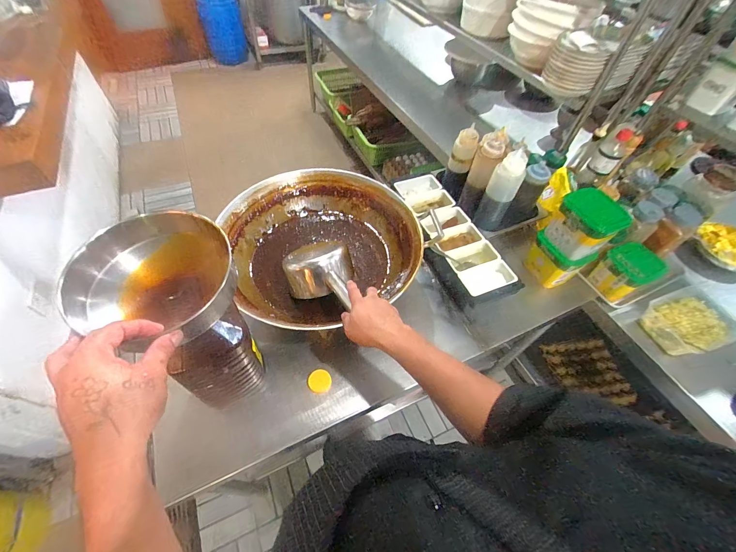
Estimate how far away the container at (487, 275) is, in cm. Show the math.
Edges: (463, 284), (510, 269)
True size ≈ 13.2 cm
Size in the image = sqrt((510 - 463)^2 + (284 - 269)^2) = 49 px
Focal length ≈ 320 px
Depth = focal length * true size / size in the image = 320 * 13.2 / 49 = 86.2 cm
